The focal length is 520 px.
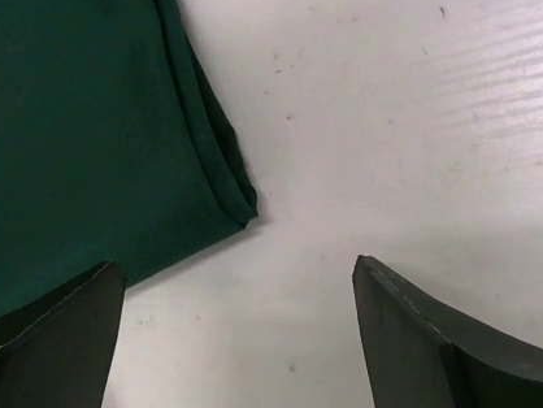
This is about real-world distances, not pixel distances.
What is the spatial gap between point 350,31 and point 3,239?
19.5 cm

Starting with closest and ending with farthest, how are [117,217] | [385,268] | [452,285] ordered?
1. [385,268]
2. [452,285]
3. [117,217]

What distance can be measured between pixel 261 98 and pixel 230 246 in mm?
57

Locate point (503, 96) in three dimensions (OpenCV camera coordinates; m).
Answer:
(0.067, -0.031, 0.150)

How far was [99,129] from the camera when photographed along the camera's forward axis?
0.219 meters

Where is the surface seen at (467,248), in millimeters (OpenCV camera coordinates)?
(59, 14, 156)

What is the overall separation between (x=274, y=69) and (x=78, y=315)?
112mm

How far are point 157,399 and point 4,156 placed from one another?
0.453 feet

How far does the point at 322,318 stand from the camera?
7.06 inches

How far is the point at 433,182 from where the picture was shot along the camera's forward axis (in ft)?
0.525

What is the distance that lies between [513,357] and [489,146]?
8.9 cm

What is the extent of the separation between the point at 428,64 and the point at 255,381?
0.128 meters

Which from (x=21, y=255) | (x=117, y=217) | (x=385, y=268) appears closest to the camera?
(x=385, y=268)

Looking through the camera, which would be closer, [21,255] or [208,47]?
[208,47]

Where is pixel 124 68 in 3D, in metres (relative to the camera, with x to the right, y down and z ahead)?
(-0.061, -0.056, 0.211)

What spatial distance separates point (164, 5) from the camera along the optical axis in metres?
0.202

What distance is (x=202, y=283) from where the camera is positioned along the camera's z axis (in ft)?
0.669

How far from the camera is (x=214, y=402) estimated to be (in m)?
0.203

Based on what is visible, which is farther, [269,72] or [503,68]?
[269,72]

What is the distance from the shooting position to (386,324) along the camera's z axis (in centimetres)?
11.6

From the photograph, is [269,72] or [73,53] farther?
[73,53]

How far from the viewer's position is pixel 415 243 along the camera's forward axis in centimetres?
16.3

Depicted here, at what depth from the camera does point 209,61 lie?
7.81 inches
